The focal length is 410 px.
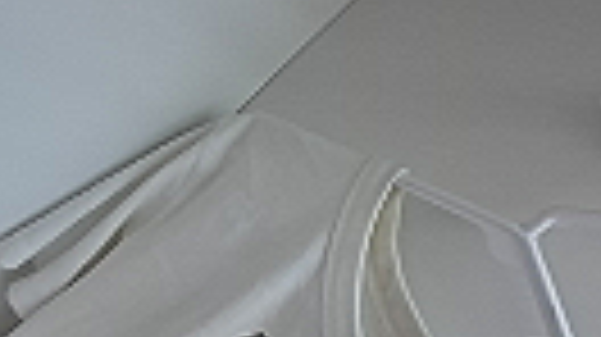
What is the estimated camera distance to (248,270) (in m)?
0.302

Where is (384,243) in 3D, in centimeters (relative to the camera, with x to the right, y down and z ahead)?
(5.9, 5.3, 28.2)

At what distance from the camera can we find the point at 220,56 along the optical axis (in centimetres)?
37.5

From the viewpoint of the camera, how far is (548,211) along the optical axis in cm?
26.2

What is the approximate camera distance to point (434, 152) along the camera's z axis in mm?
313

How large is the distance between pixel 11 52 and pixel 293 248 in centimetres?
24.4

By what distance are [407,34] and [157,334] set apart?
0.321m

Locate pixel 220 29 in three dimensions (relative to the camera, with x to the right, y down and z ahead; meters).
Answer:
(-0.069, -0.120, 0.360)

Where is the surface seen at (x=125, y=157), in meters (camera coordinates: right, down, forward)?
(-0.163, -0.010, 0.389)

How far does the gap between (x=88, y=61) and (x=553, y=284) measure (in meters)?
0.369

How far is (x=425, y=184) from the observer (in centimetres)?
28.7

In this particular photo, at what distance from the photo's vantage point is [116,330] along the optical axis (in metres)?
0.327

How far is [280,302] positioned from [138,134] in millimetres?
207

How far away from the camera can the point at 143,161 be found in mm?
377

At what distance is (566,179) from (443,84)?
116 mm

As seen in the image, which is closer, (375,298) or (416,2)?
(375,298)

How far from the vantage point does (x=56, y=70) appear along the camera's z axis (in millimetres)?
320

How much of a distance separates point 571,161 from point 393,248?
13.3 cm

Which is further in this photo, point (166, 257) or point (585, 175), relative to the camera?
point (166, 257)

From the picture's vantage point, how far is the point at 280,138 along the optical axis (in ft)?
1.122

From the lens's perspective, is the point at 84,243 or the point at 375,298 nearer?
the point at 375,298
